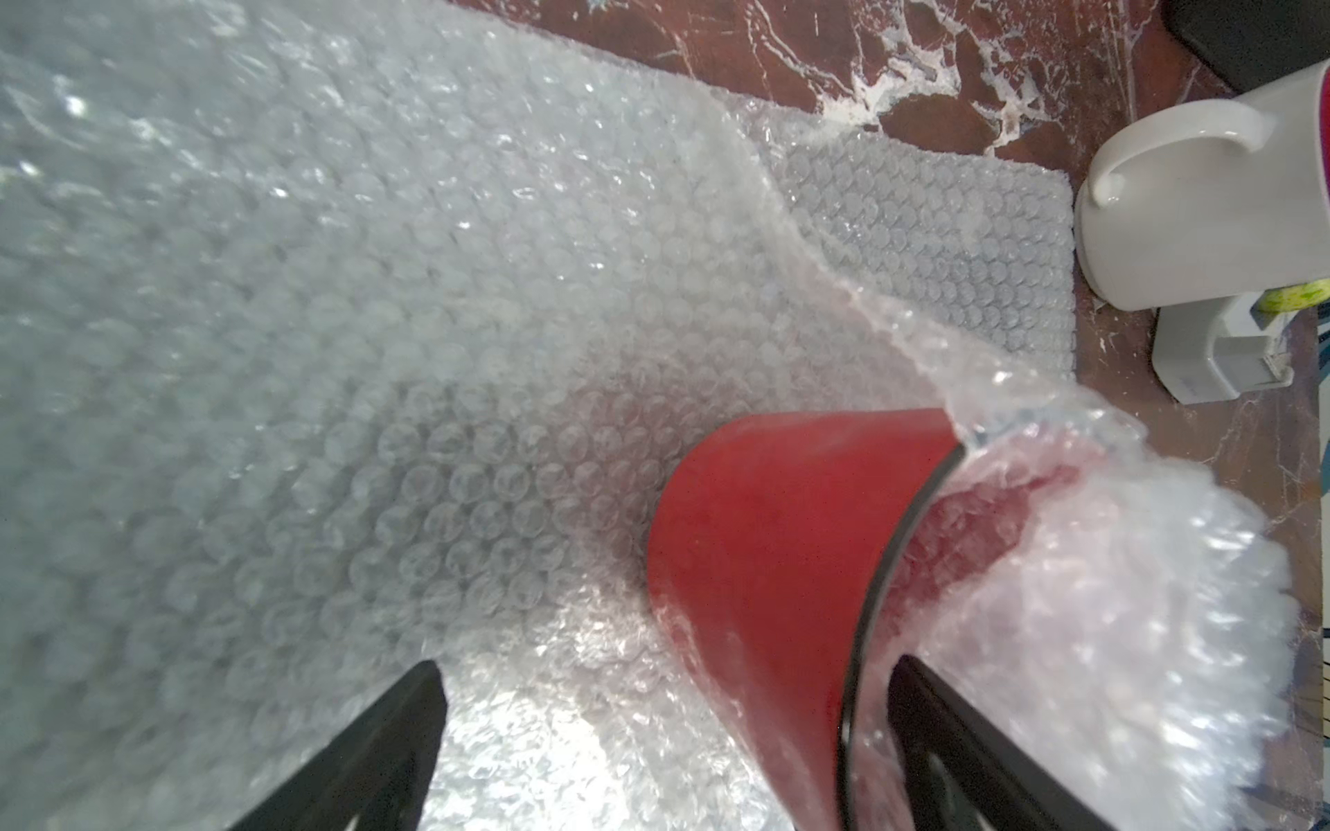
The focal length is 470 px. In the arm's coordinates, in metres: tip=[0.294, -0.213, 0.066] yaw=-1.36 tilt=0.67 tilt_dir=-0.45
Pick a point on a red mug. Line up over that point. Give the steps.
Red mug: at (776, 540)
Going straight down, the gripper lands at: (591, 601)
Gap right in the image ≈ 0.014 m
Gap up in the image ≈ 0.028 m
Image right, in the arm's axes = (cos(yaw), sin(yaw)) = (cos(-1.36), sin(-1.36)) = (0.209, -0.978)
Image up, in the arm's axes = (-sin(yaw), cos(yaw)) = (0.978, 0.209)
Move = gap right · image right + gap up · image up = 0.014 · (0.209, -0.978) + 0.028 · (0.978, 0.209) = (0.030, -0.008) m
Goal = tip + move = (0.294, -0.213) + (0.030, -0.008) = (0.324, -0.221) m
Length of the move = √(0.030² + (-0.008)²) = 0.031 m
Lined up to begin with (within 0.02 m)? 0.031 ≥ 0.02, so no
